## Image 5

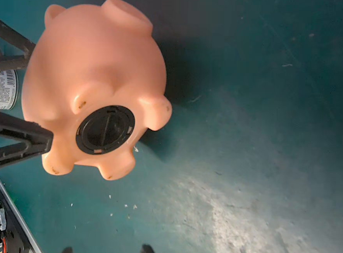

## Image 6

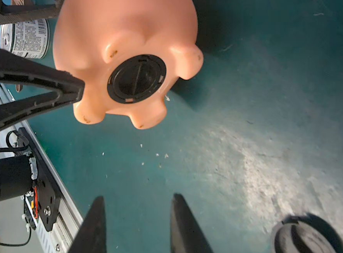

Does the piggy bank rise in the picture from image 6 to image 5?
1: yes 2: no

2

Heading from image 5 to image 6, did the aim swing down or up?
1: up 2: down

2

